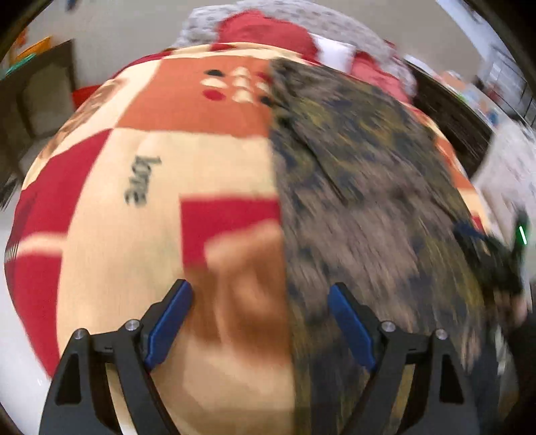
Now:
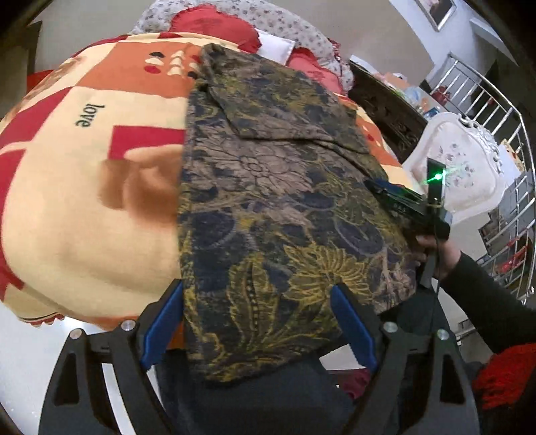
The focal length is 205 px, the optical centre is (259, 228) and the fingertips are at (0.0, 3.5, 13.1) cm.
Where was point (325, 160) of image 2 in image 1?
[424, 217]
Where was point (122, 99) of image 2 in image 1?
[182, 146]
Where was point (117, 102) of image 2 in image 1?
[177, 151]
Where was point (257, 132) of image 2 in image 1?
[360, 191]
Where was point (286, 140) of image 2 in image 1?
[388, 196]
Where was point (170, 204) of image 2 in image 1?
[279, 336]
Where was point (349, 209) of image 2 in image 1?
[445, 281]
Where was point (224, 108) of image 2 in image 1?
[317, 154]
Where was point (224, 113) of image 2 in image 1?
[319, 163]
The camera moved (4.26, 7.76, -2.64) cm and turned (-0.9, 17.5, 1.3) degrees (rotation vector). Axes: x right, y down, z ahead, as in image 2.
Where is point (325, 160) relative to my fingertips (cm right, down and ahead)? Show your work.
Match in image 1: (424, 217)
Lens distortion: significant, but it mostly cancels in the depth
Without the rotation = (424, 217) rotated by (0.9, -17.5, -1.3) degrees = (339, 213)
Disparity in y = 213 - 160 = 53 px
Pixels from centre = 213 - 228 = -15 px
Depth = (focal length · move down - pixels from centre · move ahead) / disparity = (205 · 7.76 - (-15) · (-2.64)) / 53 = (1590.8 - 39.6) / 53 = 1551.2 / 53 = 29.3 cm
Right of the camera ≈ 10.3 cm
Down from the camera ≈ -10.5 cm
Offset = (right, down, depth) - fingertips = (10.3, -10.5, 29.3) - (0.0, 3.5, 13.1) = (10.3, -14.0, 16.2) cm
Would the fingertips close on that exact spot? no
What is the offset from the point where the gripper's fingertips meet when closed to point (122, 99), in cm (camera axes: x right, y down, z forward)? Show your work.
Match in image 1: (182, 146)
Lens distortion: too large to triangulate
Depth by eye ≈ 17.0 cm
Right of the camera ≈ -16.6 cm
Down from the camera ≈ -15.7 cm
Offset = (right, down, depth) - fingertips = (-16.6, -15.7, 17.0) - (0.0, 3.5, 13.1) = (-16.6, -19.2, 3.9) cm
Would the fingertips close on that exact spot? no
